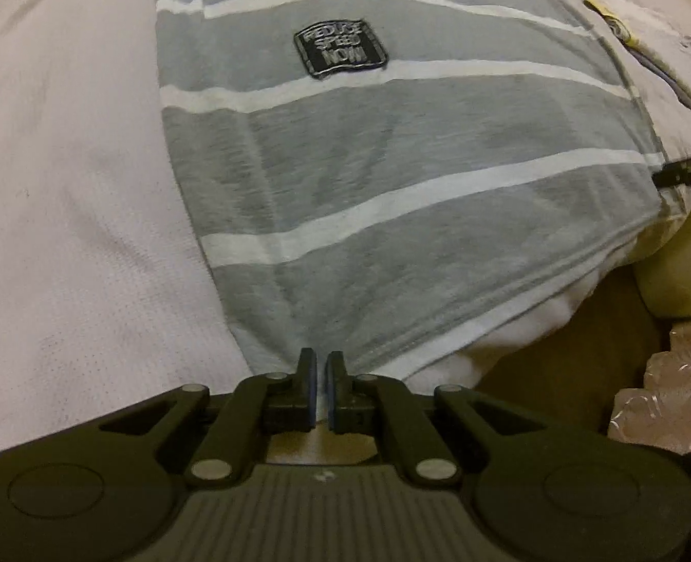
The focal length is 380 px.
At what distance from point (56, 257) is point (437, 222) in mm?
180

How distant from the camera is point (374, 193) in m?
0.176

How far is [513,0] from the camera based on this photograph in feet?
0.884

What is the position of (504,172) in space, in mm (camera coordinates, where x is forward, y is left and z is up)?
(202, -92, 62)

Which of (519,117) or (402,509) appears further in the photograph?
(519,117)

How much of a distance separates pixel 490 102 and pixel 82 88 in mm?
243

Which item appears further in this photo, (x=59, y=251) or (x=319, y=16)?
(x=319, y=16)

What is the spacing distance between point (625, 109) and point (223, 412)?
0.416m

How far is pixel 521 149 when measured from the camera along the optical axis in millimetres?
210

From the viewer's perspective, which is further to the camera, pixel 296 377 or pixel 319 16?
pixel 319 16

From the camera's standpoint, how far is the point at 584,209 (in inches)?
8.76

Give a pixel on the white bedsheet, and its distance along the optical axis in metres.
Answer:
(39, 186), 0.138 metres

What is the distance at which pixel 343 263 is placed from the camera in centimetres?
16.4

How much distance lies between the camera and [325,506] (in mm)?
54

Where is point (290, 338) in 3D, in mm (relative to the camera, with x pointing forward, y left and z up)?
(150, 22, -23)

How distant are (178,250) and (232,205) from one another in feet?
0.100

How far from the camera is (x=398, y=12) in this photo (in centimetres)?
21.2

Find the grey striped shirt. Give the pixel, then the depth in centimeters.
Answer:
(383, 156), 18.2 centimeters

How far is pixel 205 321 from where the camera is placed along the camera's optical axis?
0.144m
